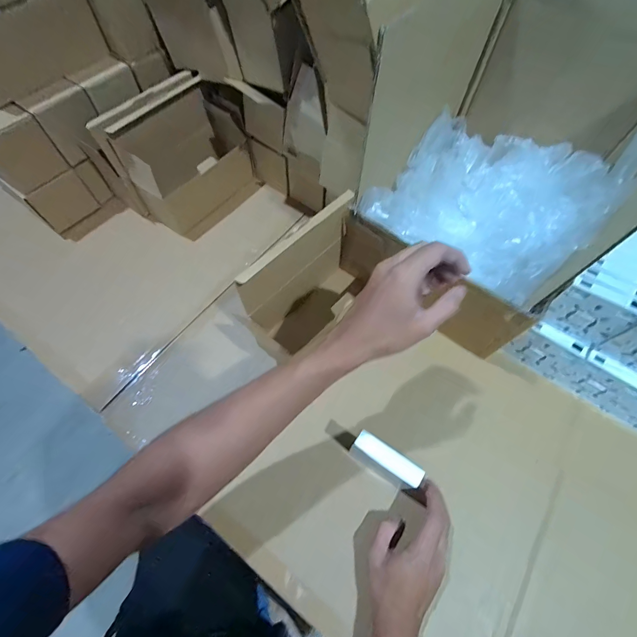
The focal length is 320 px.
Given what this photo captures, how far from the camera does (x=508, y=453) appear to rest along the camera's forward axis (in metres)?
0.50

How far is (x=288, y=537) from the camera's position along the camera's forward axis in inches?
16.64

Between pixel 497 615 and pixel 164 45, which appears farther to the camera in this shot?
pixel 164 45

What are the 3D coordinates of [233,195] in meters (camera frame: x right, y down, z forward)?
(-0.189, -0.271, 0.714)

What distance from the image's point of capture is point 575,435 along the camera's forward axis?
1.658 feet

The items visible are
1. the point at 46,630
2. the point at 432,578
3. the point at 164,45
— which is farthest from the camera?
the point at 164,45

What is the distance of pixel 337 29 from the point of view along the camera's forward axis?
358 millimetres

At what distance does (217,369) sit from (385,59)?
0.50 meters

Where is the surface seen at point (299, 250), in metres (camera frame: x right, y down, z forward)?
(-0.033, -0.115, 0.555)

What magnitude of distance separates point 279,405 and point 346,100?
399 mm

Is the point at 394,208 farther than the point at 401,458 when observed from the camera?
Yes

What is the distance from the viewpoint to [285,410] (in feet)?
1.02

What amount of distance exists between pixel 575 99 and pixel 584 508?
0.60 m

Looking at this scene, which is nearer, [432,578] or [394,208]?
[432,578]

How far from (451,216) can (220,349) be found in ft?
1.41

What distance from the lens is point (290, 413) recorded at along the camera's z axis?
1.048 feet

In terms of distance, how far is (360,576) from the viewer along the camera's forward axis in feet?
1.32

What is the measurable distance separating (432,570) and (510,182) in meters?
0.51

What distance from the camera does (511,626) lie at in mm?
392

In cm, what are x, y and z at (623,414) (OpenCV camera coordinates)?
(46.4, 14.7, 49.8)

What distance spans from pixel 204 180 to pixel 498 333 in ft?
1.88

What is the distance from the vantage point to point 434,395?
515mm

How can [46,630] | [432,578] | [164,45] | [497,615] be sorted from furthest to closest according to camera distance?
[164,45] → [497,615] → [432,578] → [46,630]
